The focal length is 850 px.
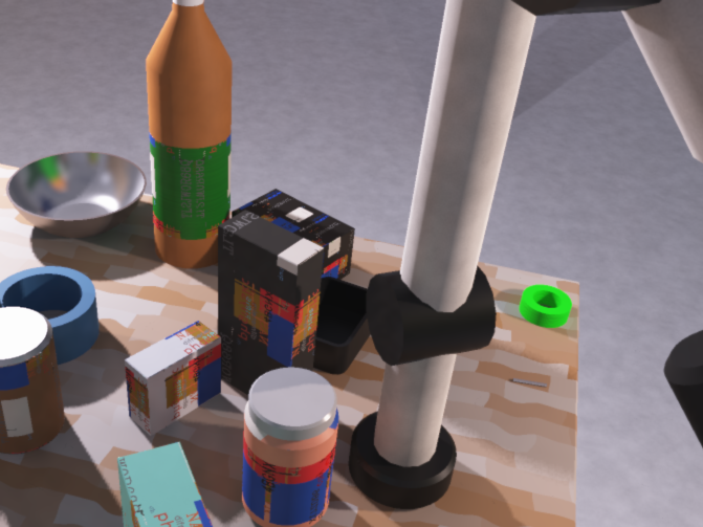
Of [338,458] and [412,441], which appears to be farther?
[338,458]

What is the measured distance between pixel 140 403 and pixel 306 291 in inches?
7.11

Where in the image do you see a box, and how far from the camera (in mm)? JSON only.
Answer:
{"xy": [173, 376], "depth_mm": 743}

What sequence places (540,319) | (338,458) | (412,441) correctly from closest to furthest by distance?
(412,441) < (338,458) < (540,319)

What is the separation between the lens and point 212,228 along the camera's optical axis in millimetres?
949

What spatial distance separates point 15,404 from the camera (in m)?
0.689

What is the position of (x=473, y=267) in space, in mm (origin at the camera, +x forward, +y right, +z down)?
(607, 86, 3)

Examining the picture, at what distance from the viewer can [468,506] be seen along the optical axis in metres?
0.731

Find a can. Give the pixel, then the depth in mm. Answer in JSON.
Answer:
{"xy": [13, 379], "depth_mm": 674}

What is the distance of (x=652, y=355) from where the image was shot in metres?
2.403

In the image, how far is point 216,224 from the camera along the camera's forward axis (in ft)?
3.118

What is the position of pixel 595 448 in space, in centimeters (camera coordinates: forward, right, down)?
(209.0, 59.0, 44.9)

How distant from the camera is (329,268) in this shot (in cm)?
94.6

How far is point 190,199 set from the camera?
915mm

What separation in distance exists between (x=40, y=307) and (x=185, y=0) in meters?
0.349

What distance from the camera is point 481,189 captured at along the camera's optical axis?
560mm

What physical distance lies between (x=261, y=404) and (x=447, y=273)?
17.1cm

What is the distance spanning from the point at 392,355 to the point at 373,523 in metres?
0.164
